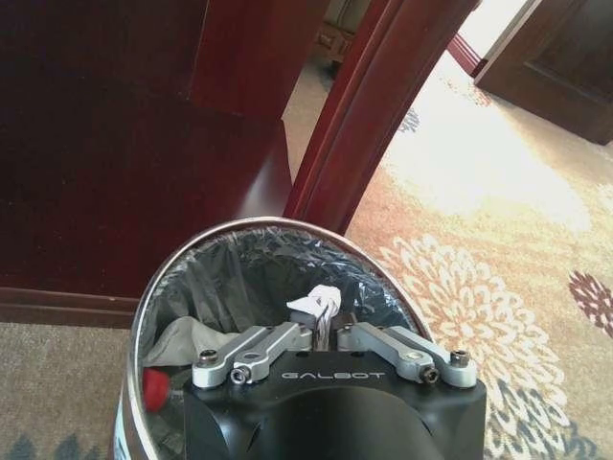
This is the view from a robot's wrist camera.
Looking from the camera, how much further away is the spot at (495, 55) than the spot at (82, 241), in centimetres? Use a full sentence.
Along the optical axis, the spot at (495, 55) is offset behind the spot at (82, 241) by 135.7 centimetres.
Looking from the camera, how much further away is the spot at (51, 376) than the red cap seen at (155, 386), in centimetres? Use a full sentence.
Along the optical axis, the spot at (51, 376) is offset behind the red cap seen at (155, 386) by 10.6 centimetres.
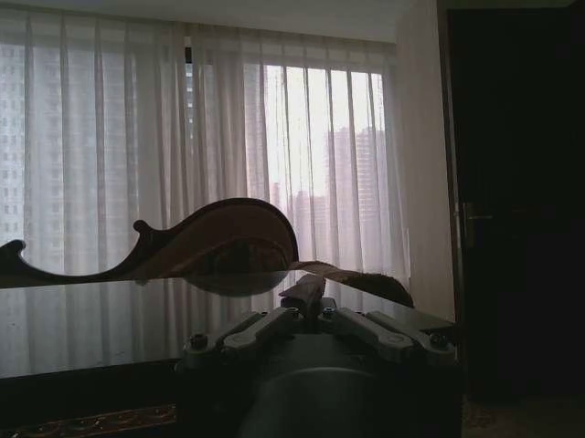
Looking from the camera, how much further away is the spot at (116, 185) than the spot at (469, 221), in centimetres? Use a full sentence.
Along the optical axis, the spot at (116, 185) is offset behind the spot at (469, 221) by 52.5 centimetres.
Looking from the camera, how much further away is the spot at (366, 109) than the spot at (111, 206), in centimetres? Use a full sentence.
Along the optical axis, the spot at (366, 109) is offset behind the spot at (111, 206) by 49.8 centimetres.
